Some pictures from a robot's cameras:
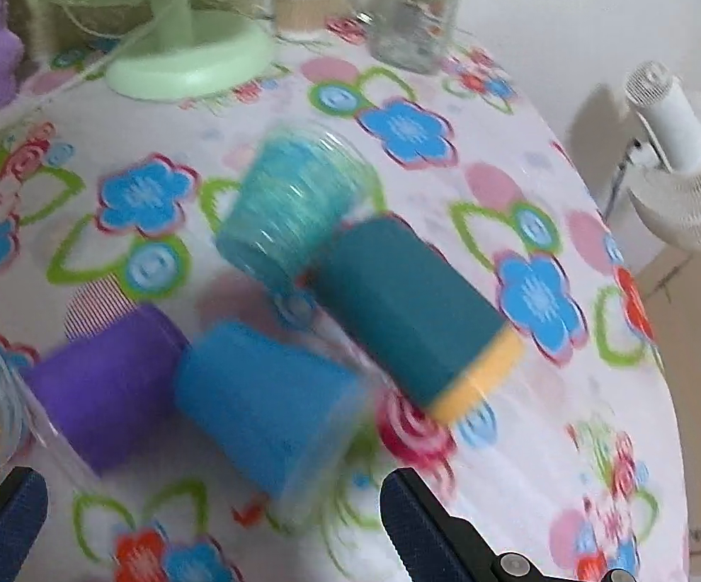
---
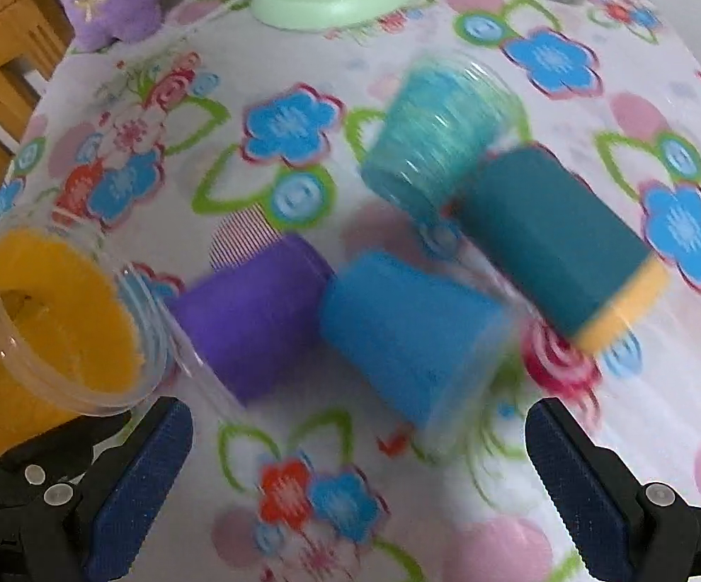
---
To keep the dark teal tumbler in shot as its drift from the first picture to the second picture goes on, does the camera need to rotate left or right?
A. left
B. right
B.
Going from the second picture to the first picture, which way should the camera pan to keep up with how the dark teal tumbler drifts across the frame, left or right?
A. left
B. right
A.
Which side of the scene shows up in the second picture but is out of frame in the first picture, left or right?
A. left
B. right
A.
